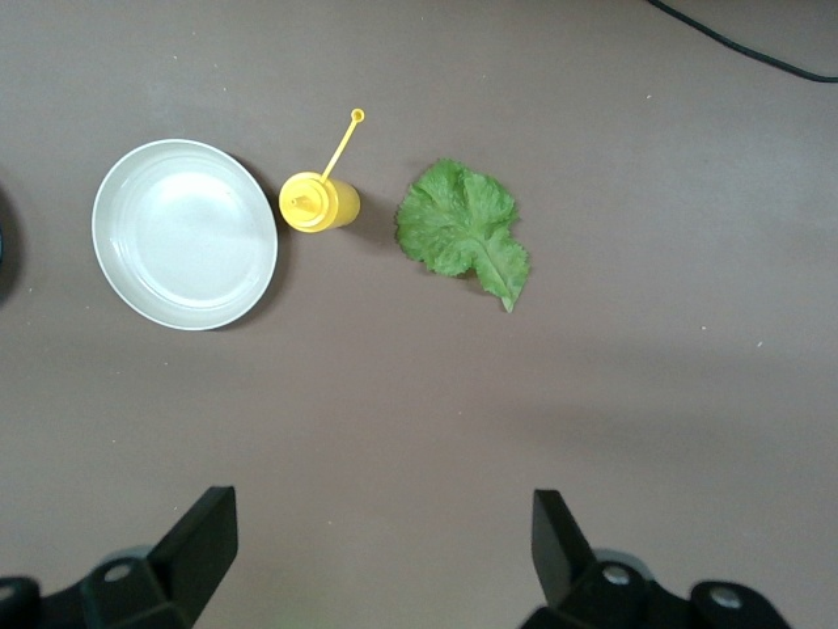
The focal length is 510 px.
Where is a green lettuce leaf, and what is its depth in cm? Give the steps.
Position in the image: (455, 215)
Edges: (406, 195), (528, 260)
Span in the image = √((528 - 406)² + (260 - 195)²) = 138 px
Real span ≈ 14.4 cm
Distance from the camera = focal length · real span / span in the image = 510 · 14.4 / 138 = 53.2 cm
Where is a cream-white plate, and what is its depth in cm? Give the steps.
Position in the image: (185, 228)
Edges: (184, 140), (184, 329)
Span in the image = 329 - 140 = 189 px
Real span ≈ 19.7 cm
Distance from the camera = focal length · real span / span in the image = 510 · 19.7 / 189 = 53.2 cm
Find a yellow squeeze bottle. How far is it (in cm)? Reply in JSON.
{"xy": [316, 202], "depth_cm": 39.0}
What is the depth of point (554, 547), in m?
0.122
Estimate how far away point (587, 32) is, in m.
0.495
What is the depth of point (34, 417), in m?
0.604
